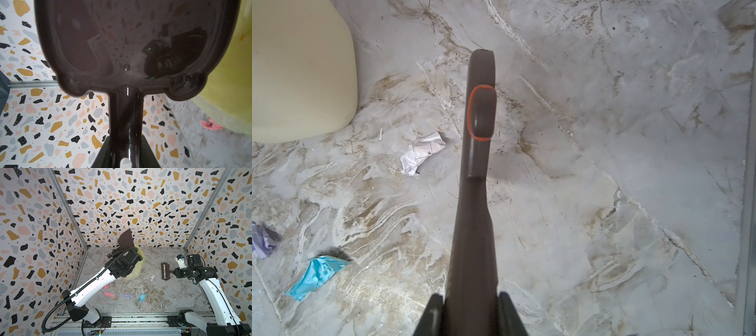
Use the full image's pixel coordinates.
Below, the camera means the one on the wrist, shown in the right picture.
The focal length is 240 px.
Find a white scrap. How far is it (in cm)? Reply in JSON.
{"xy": [424, 152], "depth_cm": 32.2}
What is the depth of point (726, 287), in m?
0.285
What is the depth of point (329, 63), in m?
0.299
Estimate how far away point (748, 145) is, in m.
0.303
